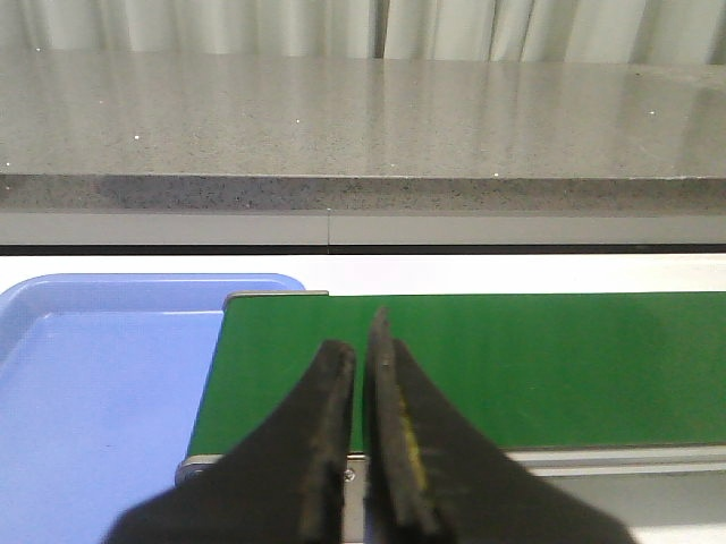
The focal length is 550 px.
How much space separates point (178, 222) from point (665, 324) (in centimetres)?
46.0

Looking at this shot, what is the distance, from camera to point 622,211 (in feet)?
2.01

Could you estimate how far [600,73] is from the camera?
1.07m

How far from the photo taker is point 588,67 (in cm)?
111.4

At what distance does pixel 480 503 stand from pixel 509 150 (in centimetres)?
64.7

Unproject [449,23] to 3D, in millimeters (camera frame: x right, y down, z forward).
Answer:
(167, -435, 1087)

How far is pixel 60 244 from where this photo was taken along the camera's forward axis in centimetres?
59.3

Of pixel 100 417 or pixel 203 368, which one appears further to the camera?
pixel 203 368

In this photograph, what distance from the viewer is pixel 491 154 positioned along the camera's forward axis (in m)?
0.66

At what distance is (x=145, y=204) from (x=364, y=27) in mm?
669

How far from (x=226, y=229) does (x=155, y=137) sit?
161 mm

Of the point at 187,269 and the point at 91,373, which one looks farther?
the point at 187,269

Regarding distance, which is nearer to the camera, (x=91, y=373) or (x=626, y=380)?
(x=626, y=380)

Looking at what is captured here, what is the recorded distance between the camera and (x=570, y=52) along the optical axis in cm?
116.6

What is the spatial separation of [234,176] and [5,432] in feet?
0.96

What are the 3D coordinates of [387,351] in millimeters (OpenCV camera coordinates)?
(4, 20, 104)

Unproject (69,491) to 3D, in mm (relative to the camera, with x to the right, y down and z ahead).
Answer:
(-182, 152, 348)

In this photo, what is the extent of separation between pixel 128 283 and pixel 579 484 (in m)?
0.39

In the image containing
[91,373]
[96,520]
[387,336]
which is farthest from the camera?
[91,373]

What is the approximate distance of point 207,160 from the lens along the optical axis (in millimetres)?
603

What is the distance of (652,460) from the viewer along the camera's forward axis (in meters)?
0.31

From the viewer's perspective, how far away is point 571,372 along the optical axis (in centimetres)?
36.1

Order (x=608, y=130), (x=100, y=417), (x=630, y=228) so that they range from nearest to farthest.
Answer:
(x=100, y=417) < (x=630, y=228) < (x=608, y=130)
